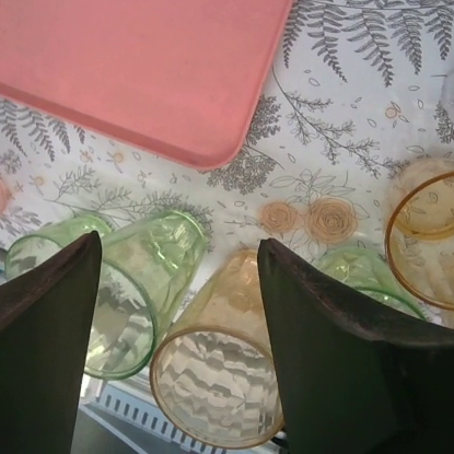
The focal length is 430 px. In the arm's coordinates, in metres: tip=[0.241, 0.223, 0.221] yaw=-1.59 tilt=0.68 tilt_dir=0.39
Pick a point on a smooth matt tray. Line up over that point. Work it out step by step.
Smooth matt tray: pixel (127, 28)
Spot straight below the gripper: (263, 150)
Error right in the picture ≈ -0.112 m
Error up in the picture ≈ 0.093 m
Picture right, in the arm's axes = (cos(yaw), sin(yaw)) = (cos(-1.59), sin(-1.59)) = (-0.019, -1.000)
Picture up, in the arm's axes = (-sin(yaw), cos(yaw)) = (1.000, -0.019)
Move = error right × picture right + error up × picture up = -0.112 × (-0.019, -1.000) + 0.093 × (1.000, -0.019) = (0.095, 0.110) m
Goal = tip + move = (0.241, 0.223) + (0.095, 0.110) = (0.336, 0.333) m
Length of the move = √(0.095² + 0.110²) = 0.145 m
Already lined up (within 0.02 m)? 0.145 ≥ 0.02, so no
